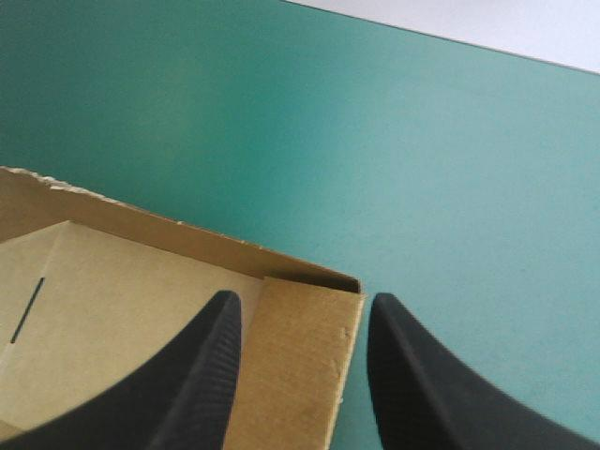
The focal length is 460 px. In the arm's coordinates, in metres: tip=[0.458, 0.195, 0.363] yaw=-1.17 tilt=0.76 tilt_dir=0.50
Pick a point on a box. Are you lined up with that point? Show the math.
Box: at (117, 276)
Spot straight below the gripper: (329, 372)
Offset right in the image ≈ -0.177 m
Offset up in the image ≈ 0.074 m
Image right, in the arm's axes = (cos(yaw), sin(yaw)) = (cos(-1.17), sin(-1.17)) = (0.390, -0.921)
Image up, in the arm's axes = (-sin(yaw), cos(yaw)) = (0.921, 0.390)
Move = offset right × image right + offset up × image up = -0.177 × (0.390, -0.921) + 0.074 × (0.921, 0.390) = (-0.001, 0.192) m
Goal = tip + move = (0.458, 0.195) + (-0.001, 0.192) = (0.457, 0.387) m
Distance to move = √((-0.001)² + 0.192²) = 0.192 m
Lined up (within 0.02 m)? 0.192 ≥ 0.02, so no
